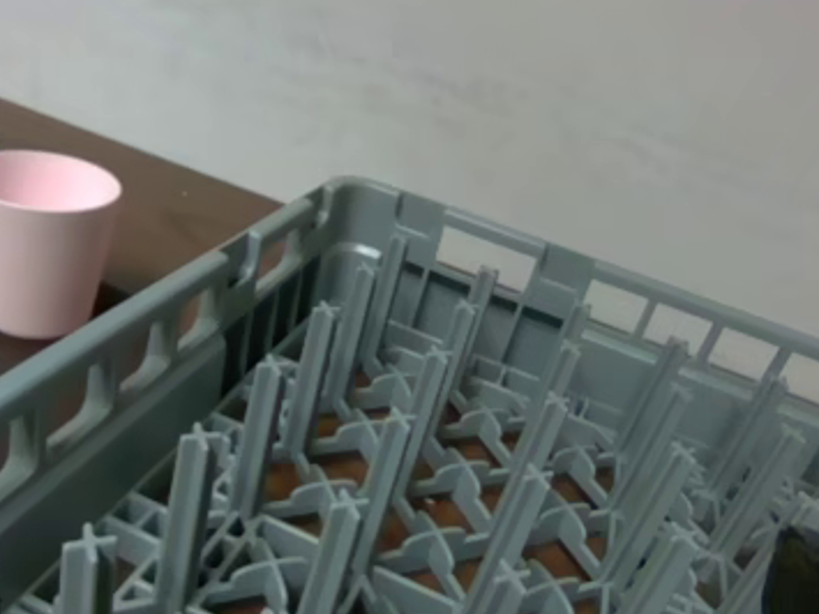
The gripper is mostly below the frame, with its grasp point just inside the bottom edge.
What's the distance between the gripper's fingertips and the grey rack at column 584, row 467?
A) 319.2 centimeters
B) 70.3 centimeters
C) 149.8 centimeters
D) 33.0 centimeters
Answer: D
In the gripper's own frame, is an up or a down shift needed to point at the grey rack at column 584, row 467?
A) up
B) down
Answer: B
